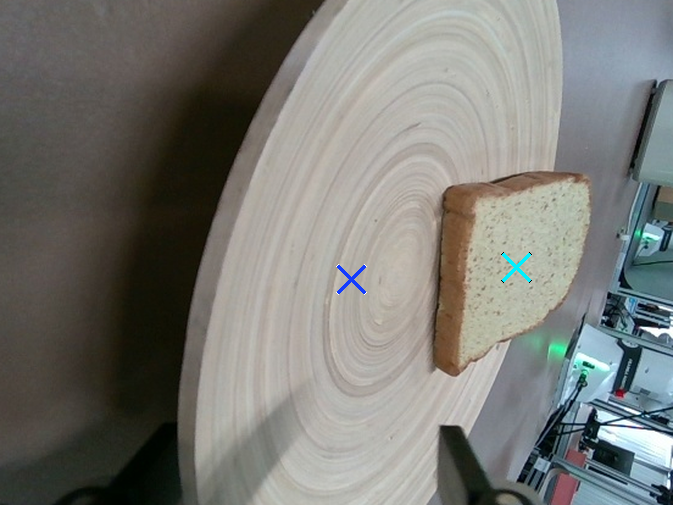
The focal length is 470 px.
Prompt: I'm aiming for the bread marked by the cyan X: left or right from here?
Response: right

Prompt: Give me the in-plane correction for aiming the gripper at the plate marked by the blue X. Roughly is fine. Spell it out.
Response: right fourteen millimetres and up fifty millimetres

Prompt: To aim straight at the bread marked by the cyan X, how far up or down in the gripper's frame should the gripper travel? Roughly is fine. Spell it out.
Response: up forty-six millimetres

